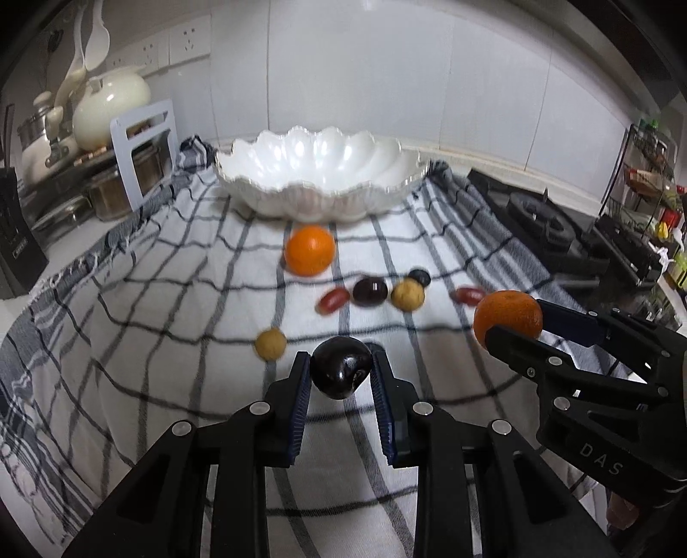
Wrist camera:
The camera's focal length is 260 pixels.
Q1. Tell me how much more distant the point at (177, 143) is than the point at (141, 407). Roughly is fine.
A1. about 24 centimetres

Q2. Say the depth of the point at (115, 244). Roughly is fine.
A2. about 25 centimetres

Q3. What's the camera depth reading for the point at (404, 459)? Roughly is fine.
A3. about 6 centimetres

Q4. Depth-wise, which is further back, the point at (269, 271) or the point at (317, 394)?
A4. the point at (269, 271)

